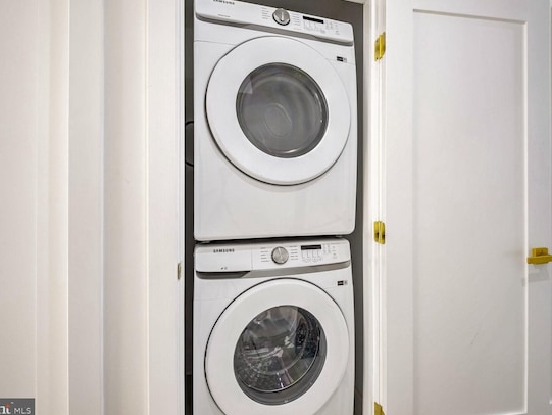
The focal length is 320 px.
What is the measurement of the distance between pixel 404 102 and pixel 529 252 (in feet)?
2.80

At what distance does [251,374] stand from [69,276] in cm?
75

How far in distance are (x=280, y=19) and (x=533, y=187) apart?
1275 mm

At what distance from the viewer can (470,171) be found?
130 cm

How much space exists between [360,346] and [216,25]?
62.0 inches

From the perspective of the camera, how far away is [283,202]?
1.27 m

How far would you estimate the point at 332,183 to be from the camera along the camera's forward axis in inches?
51.9

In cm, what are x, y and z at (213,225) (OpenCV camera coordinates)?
(-23, 7, 121)

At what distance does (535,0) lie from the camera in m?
1.32

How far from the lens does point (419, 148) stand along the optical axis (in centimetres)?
126

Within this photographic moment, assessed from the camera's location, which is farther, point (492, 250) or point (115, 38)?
point (492, 250)

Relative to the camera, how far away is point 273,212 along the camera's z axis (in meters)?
1.26

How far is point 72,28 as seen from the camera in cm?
97

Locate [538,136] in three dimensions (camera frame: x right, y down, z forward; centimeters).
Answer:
(113, -31, 133)

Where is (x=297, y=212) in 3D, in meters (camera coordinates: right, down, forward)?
(0.09, 0.02, 1.29)

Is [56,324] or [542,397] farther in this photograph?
[542,397]

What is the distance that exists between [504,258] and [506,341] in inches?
14.2

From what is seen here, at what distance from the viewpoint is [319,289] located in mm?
1292

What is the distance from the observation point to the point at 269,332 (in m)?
1.30

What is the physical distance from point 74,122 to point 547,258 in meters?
1.85

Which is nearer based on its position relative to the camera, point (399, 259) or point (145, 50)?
point (145, 50)
